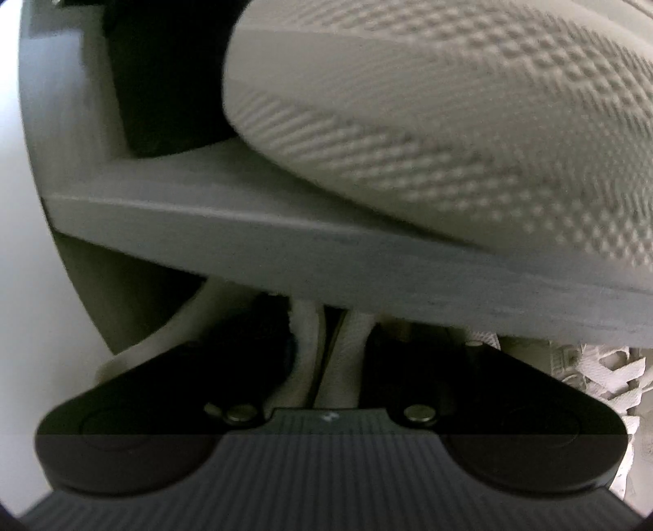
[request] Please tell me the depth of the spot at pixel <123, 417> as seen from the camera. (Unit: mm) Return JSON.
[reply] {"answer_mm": 48}
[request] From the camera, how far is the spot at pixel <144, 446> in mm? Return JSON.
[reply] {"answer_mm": 42}
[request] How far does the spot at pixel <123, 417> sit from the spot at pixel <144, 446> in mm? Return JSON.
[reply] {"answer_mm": 11}
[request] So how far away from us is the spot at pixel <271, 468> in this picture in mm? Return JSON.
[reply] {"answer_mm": 42}
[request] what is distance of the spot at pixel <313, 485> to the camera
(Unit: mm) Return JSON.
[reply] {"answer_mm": 39}
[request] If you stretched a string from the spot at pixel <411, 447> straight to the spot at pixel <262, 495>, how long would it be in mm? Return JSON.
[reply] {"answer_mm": 28}
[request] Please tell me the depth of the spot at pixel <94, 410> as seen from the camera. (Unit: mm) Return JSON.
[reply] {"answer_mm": 46}
